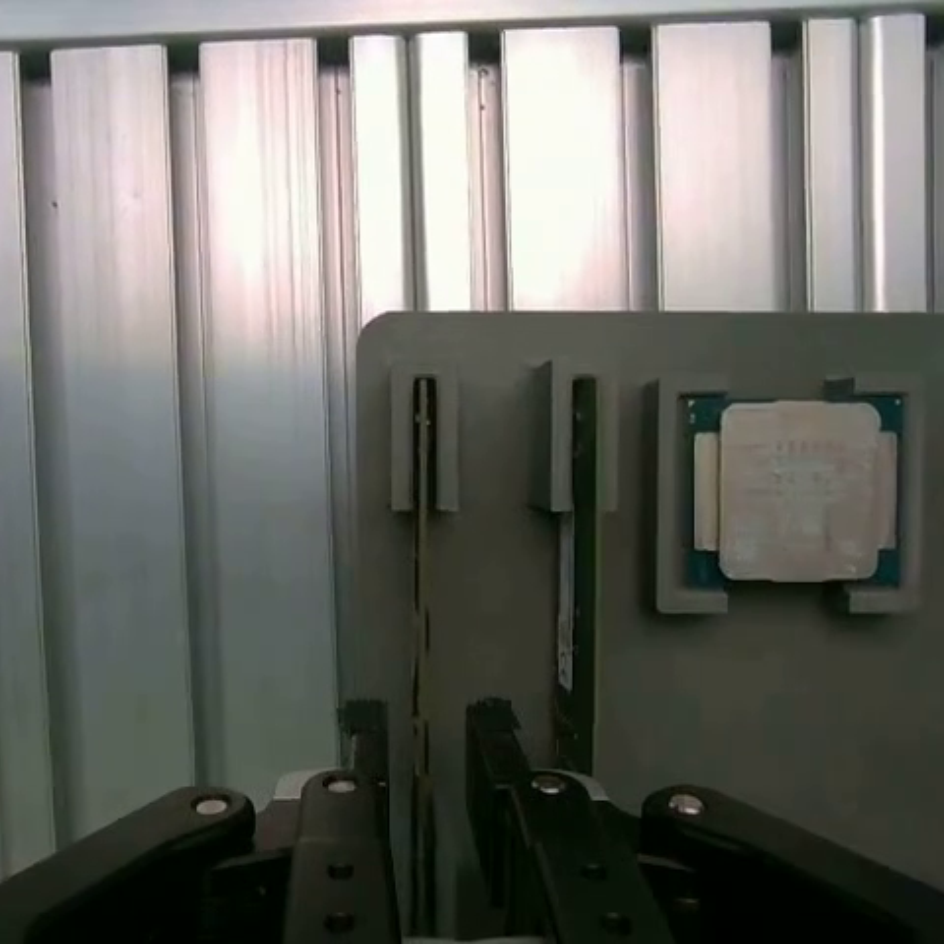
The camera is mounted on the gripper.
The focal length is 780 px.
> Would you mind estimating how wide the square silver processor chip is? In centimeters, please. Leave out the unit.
3.9
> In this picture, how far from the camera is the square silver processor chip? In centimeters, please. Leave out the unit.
18.3
